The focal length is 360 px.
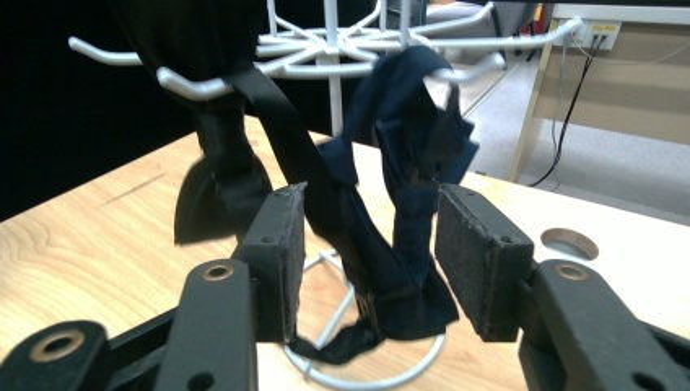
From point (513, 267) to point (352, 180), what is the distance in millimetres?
74

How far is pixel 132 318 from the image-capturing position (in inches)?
11.39

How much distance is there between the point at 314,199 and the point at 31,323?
1.016 ft

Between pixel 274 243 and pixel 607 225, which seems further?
pixel 607 225

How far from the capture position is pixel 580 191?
4.903 ft

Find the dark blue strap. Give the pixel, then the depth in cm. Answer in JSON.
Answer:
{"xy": [407, 163], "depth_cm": 14.7}

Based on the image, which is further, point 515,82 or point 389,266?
point 515,82

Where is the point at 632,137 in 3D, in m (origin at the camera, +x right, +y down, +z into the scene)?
(1.505, -0.300, 1.834)

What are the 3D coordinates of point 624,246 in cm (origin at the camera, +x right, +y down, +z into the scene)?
(26.4, 4.9, 33.1)

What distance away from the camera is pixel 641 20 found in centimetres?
103.5

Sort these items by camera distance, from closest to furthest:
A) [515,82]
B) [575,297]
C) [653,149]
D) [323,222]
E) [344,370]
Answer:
[575,297], [323,222], [344,370], [653,149], [515,82]

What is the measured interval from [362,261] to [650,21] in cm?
136.0

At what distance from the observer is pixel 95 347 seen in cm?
5.1

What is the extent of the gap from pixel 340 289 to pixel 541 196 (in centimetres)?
26.0

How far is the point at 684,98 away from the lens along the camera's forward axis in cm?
109.0

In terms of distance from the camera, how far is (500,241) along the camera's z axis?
7.2cm

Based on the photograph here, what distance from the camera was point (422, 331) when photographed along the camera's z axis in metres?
0.167

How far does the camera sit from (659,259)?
31.7 cm
